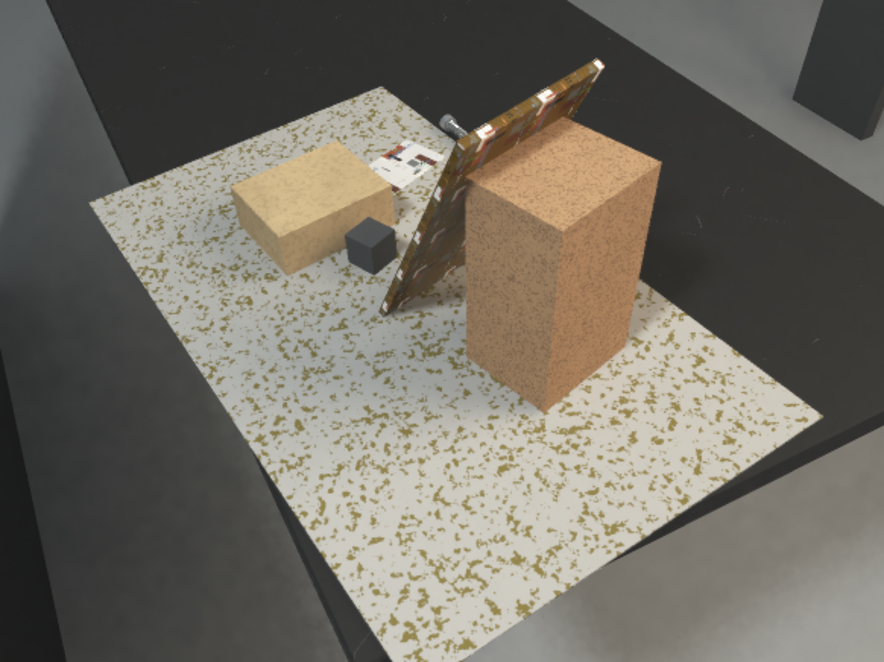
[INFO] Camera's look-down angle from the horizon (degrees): 46
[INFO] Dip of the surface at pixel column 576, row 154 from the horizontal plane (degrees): 0
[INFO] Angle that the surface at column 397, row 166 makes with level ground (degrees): 0
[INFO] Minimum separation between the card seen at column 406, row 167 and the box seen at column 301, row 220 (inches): 0.3
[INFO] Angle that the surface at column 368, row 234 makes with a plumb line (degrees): 90
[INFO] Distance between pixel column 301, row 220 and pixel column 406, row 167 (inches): 6.6
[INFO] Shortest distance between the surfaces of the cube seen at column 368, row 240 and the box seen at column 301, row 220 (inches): 0.4
